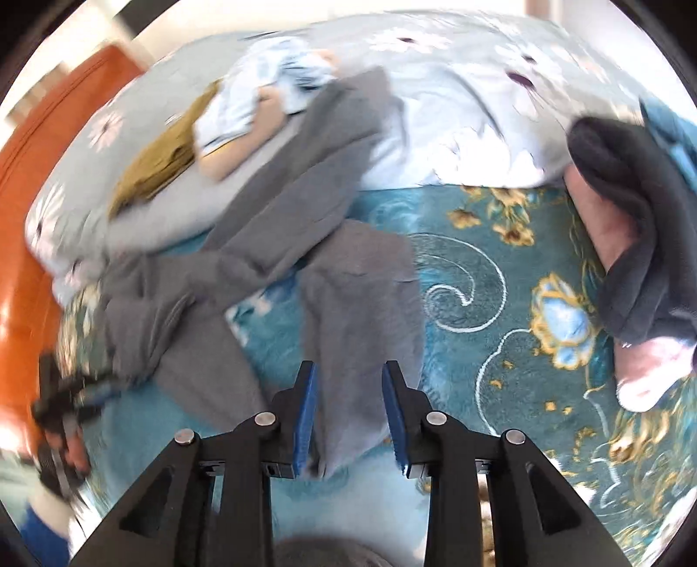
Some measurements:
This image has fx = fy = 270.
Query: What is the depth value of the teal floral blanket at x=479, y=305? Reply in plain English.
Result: In this image, the depth of the teal floral blanket at x=479, y=305 is roughly 19.6 cm.
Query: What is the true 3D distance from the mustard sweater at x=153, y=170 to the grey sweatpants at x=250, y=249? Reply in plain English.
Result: The mustard sweater at x=153, y=170 and the grey sweatpants at x=250, y=249 are 28.6 cm apart.
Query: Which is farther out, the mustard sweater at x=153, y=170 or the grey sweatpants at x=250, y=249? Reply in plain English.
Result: Of the mustard sweater at x=153, y=170 and the grey sweatpants at x=250, y=249, the one sitting further away is the mustard sweater.
